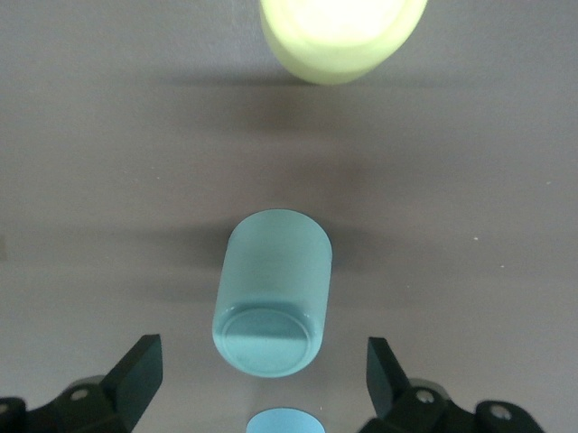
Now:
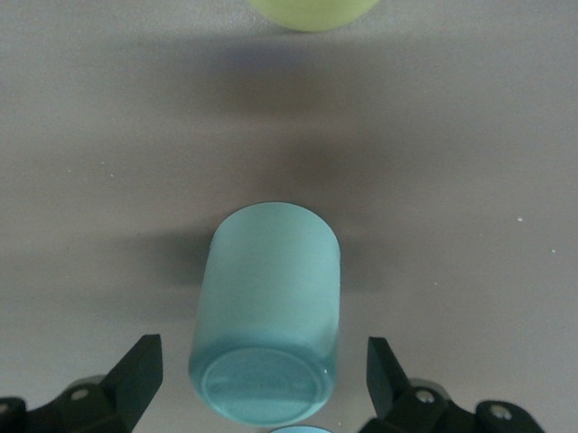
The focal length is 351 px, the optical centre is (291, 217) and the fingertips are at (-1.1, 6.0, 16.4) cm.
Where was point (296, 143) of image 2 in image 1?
[305, 164]
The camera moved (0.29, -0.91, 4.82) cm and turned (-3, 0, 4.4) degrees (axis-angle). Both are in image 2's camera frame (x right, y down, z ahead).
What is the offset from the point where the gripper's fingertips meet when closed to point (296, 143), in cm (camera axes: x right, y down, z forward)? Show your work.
In image 1: (305, 164)
Lens distortion: small
Corrected for the turn = (305, 164) rotated by (3, 0, -4.4) degrees = (300, 144)
Parallax in x = 300 − 296 = 4 px, too small to triangulate
Depth by eye ≈ 17.0 cm
Right of the camera = (x − centre x) × depth ÷ focal length = (296 − 291) × 17.0 ÷ 351 = 0.2 cm
Down from the camera = (y − centre y) × depth ÷ focal length = (143 − 217) × 17.0 ÷ 351 = -3.6 cm
Offset = (right, down, depth) − fingertips = (0.2, -3.6, 17.0) − (-1.1, 6.0, 16.4) = (1.3, -9.6, 0.6) cm
If I closed now, would that point be between the fingertips? no
